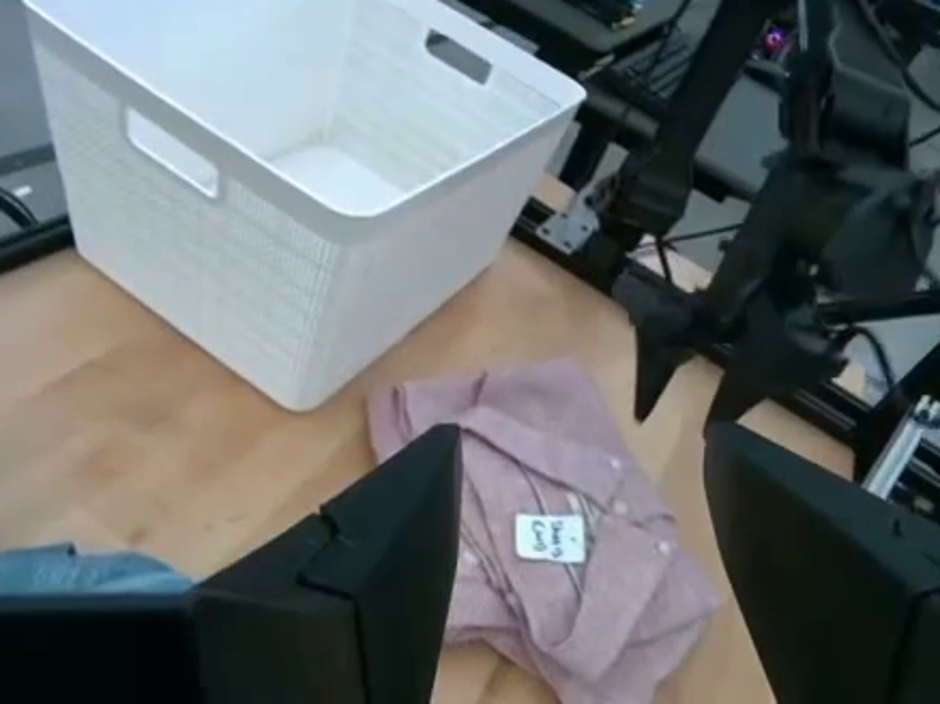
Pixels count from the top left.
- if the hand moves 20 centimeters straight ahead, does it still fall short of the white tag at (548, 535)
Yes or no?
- Yes
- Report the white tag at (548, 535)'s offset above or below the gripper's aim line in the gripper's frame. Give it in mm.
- Down 258 millimeters
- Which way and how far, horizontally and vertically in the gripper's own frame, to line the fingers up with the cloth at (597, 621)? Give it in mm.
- Right 44 millimeters, then down 285 millimeters
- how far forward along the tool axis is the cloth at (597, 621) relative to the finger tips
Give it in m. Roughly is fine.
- Approximately 0.27 meters
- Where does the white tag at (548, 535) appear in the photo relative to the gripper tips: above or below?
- Below
